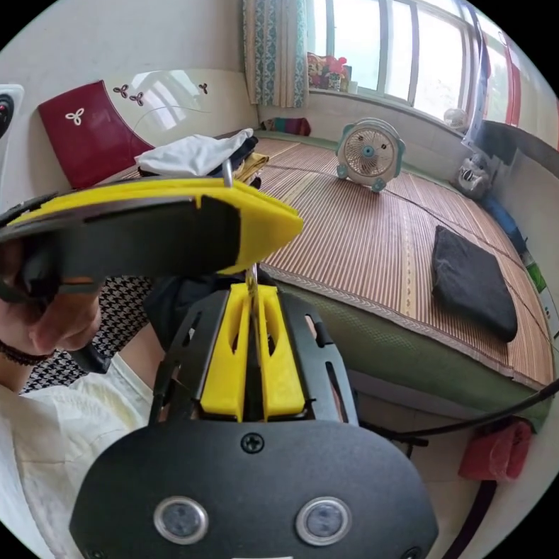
<question>Camera distance of point (410, 144) in centimetres? Return JSON.</question>
<answer>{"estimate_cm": 148.1}</answer>
<question>How far into the scene is point (373, 144), counting from the camera in centimetres? Return JSON.</question>
<answer>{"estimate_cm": 82.4}</answer>
<question>does point (284, 135) exceed 100 cm in distance from the camera
Return JSON.</question>
<answer>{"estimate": true}</answer>
<question>Which is nearer to the camera, would you say: point (222, 462) or point (116, 333)? Return JSON.</question>
<answer>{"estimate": "point (222, 462)"}</answer>
<question>Please tell me whether point (118, 312) or point (159, 321) is farther from the camera. Return JSON.</question>
<answer>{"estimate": "point (118, 312)"}</answer>
<question>Can you estimate how far point (410, 144) is from point (373, 144) in centimetres? Return JSON.</question>
<answer>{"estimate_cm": 124.9}</answer>
